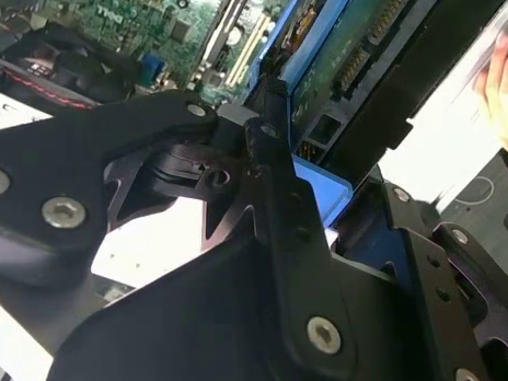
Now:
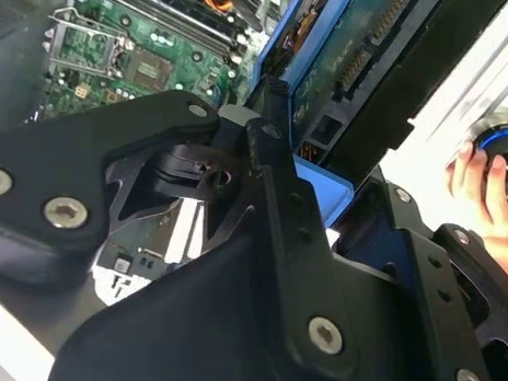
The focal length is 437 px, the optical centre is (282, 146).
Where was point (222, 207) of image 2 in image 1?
on the gripper
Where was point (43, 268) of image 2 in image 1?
on the gripper
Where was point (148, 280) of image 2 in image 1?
hidden
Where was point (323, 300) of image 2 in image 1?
on the gripper
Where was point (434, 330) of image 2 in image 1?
on the gripper
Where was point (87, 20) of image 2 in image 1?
out of view
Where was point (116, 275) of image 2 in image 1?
hidden
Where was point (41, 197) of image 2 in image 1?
on the gripper
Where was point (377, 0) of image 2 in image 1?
moved
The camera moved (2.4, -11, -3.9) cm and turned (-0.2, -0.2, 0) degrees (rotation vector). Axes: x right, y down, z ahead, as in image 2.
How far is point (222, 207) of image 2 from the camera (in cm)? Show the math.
Same point in image 1: it moves with the camera, so can't triangulate
Estimated depth ≈ 10.6 cm
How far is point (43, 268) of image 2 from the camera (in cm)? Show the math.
Same point in image 1: it moves with the camera, so can't triangulate
Estimated depth ≈ 6.2 cm
